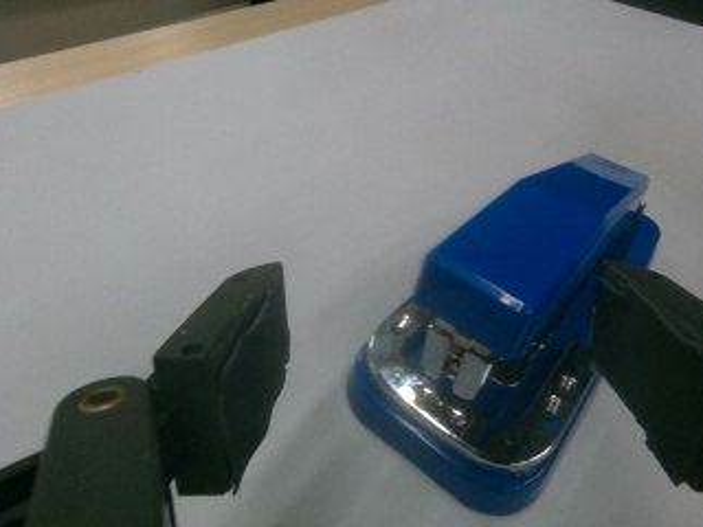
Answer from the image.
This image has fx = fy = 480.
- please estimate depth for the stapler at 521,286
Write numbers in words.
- nine centimetres
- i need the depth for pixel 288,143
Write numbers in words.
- twenty-two centimetres
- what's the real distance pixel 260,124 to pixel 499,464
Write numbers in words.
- nineteen centimetres
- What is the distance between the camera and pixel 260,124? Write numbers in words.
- twenty-three centimetres
